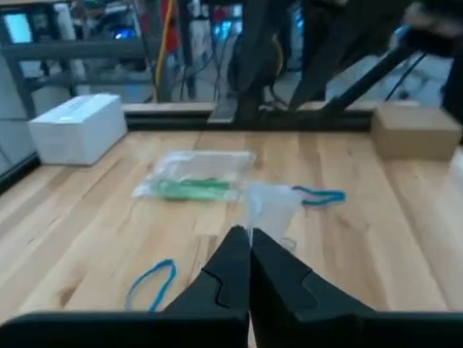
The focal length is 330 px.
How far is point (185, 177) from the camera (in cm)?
52.6
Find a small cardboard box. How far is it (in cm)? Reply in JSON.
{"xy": [416, 132], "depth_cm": 50.7}
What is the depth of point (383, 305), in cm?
30.4
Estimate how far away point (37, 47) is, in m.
2.34
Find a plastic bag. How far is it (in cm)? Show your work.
Location: (194, 174)
Edges: (148, 176), (246, 176)
Span in pixels = 246 - 148 = 98 px
Physical span ≈ 15.8 cm
Distance = focal length * physical span / span in pixels = 330 * 15.8 / 98 = 53.2 cm
